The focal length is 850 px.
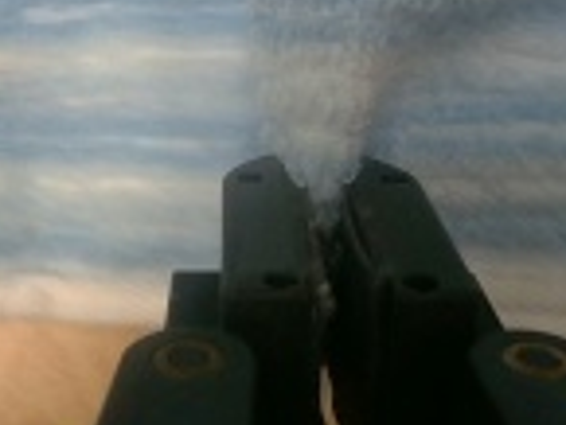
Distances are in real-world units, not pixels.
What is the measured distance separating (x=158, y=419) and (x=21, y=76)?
63mm

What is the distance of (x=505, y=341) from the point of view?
0.249ft

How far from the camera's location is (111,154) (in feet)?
0.38

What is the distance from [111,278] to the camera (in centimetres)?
11.9

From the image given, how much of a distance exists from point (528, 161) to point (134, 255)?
56 mm

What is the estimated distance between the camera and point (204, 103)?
113 millimetres

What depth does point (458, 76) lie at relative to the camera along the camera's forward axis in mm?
116

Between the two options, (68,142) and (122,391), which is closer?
(122,391)

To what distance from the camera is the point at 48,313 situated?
124mm

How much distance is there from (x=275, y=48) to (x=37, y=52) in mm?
32

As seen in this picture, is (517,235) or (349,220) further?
(517,235)

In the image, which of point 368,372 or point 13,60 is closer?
point 368,372

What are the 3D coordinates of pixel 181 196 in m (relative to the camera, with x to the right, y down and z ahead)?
(-0.014, -0.002, 0.117)

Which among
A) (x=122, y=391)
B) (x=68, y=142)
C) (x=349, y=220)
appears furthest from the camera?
(x=68, y=142)

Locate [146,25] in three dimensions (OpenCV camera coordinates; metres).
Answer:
(-0.018, -0.025, 0.110)

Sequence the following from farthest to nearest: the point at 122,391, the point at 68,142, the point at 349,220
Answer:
1. the point at 68,142
2. the point at 349,220
3. the point at 122,391

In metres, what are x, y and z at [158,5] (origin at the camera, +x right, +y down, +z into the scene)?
(-0.016, -0.027, 0.109)

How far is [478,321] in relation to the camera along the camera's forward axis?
7.8cm

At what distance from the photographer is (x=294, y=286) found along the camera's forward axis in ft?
0.26

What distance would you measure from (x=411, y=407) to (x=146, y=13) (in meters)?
0.06

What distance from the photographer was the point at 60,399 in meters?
0.14
